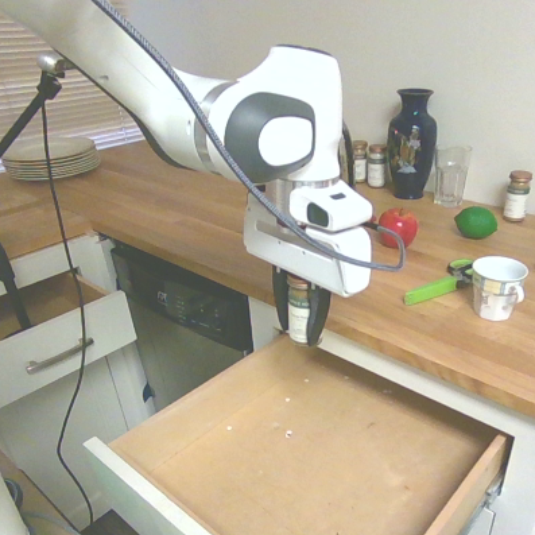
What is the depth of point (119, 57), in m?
0.478
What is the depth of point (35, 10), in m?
0.343
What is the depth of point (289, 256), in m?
0.654
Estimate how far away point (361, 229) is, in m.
0.592
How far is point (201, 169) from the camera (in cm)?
54.1
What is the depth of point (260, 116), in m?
0.477
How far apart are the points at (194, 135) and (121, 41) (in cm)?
10.0
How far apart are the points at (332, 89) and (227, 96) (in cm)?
12.0
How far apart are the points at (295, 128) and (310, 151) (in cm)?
3.3
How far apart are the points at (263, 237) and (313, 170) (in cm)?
13.8
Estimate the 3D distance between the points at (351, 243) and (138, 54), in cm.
27.6
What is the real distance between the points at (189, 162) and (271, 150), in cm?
10.1
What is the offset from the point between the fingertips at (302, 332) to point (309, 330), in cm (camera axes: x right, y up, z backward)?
1.0, 0.2, 3.0
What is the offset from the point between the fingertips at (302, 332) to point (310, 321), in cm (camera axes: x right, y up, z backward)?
1.2, 1.5, 3.9
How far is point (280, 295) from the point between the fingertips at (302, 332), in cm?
5.8
